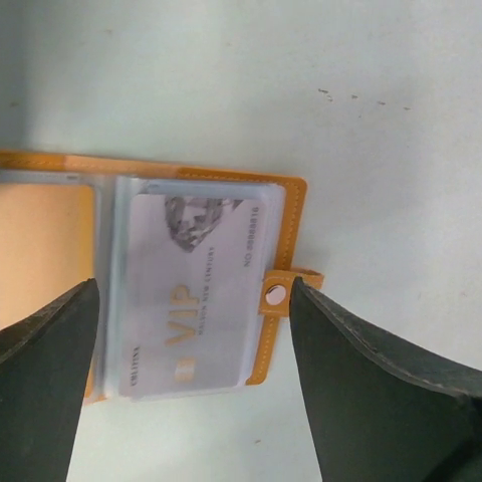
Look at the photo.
Measured against the claw, the card holder located at <0, 251> lies left.
Right now, the pale credit card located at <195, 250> is 2.4cm from the gripper tips.
In this image, the depth of the card holder located at <0, 251> is roughly 14.6cm.
